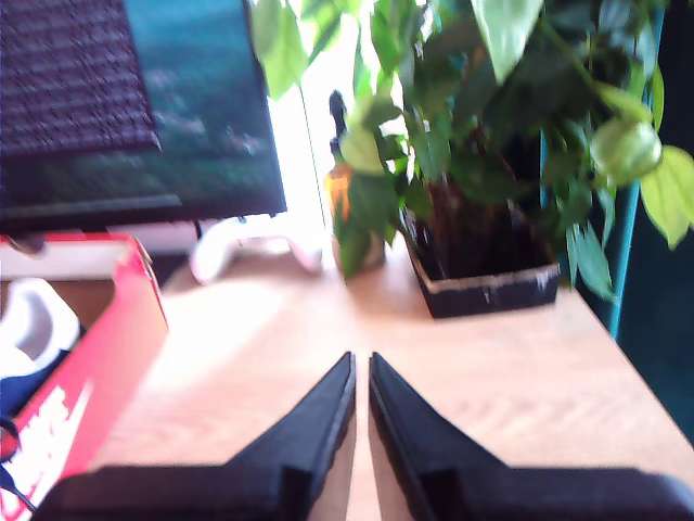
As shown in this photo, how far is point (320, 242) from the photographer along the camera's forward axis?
58.5 cm

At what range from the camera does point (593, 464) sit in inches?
12.45

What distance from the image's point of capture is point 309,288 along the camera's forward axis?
54.6 cm

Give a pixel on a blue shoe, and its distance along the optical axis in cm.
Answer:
(26, 363), 33.9 cm

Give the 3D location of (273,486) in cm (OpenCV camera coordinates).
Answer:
(-0.9, 2.5, 5.5)

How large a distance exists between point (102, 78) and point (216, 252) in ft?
0.760

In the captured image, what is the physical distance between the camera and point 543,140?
0.406 metres

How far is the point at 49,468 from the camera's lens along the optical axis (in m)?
0.310

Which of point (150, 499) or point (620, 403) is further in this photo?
point (620, 403)

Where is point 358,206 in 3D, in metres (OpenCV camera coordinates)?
(0.004, -0.048, 0.439)

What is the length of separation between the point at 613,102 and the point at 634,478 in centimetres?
35.7

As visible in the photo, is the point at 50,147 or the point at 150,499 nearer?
the point at 150,499

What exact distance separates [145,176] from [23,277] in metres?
0.159

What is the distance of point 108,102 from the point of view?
0.421 m

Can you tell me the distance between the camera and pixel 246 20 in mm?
387

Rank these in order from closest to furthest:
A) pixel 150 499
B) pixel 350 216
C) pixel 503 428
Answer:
pixel 150 499 → pixel 503 428 → pixel 350 216

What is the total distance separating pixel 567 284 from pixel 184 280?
42.8 cm

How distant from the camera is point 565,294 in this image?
477 mm
